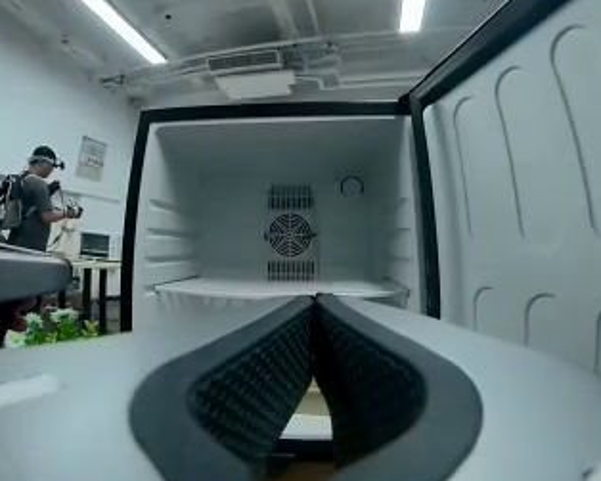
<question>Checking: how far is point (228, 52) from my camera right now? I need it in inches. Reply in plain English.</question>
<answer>Along the camera's viewing axis, point (228, 52) is 107.2 in out.</answer>
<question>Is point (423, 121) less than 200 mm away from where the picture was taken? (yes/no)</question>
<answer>no</answer>
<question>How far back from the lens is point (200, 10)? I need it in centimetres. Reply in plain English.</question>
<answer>The distance from the camera to point (200, 10) is 244.8 cm.</answer>
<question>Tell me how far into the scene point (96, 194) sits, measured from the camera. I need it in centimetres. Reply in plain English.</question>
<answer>The distance between the lens and point (96, 194) is 363.4 cm.</answer>
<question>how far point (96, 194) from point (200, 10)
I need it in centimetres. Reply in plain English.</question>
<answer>Between point (96, 194) and point (200, 10), the distance is 284.3 cm.</answer>
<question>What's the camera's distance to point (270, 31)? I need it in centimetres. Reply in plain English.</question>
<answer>Point (270, 31) sits 282.2 cm from the camera.</answer>
